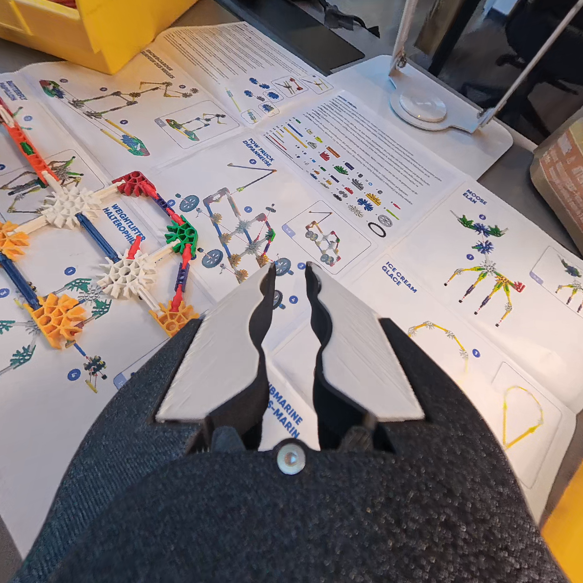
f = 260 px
(1) how far away is the model at (126, 272) from the camera in this shot
(Unit: millimeters) Spell it out.
Solution: one hundred eighty-nine millimetres
(2) What's the z-distance of point (238, 68) from the camera in millimeters? Spell it out.
Solution: three hundred ten millimetres
(3) Point (511, 320) or point (376, 376), farther from camera?
Solution: point (511, 320)
(4) Along the viewing direction, how far away is point (545, 362) in millimeters? Spell it out.
Solution: two hundred three millimetres
(5) Which is further into the scene, point (479, 81) or point (95, 328)?
Solution: point (479, 81)
(6) For this image, determine the depth of point (468, 190). (Unit: millimeters) Spell it out.
Solution: two hundred seventy-five millimetres
(7) How far off is the model at (126, 272) from point (468, 190) in millimeters? Spell it out.
Solution: three hundred thirty-five millimetres
